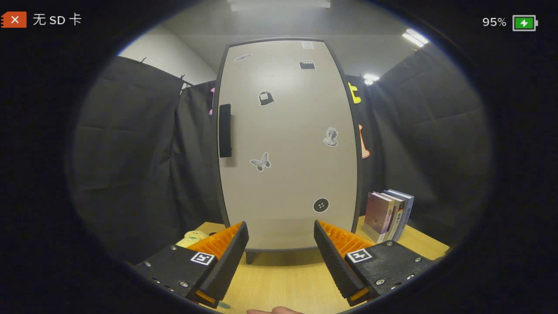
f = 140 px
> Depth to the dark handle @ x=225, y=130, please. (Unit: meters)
Looks like 0.297 meters.
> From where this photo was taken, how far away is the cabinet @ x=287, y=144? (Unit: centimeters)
Maybe 32.6 centimeters.
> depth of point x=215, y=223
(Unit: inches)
Roughly 27.7 inches.
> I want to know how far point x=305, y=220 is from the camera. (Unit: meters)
The depth is 0.333 meters.
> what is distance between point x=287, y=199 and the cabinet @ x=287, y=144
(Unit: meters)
Roughly 0.149 meters in a straight line.
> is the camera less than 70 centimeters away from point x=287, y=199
Yes
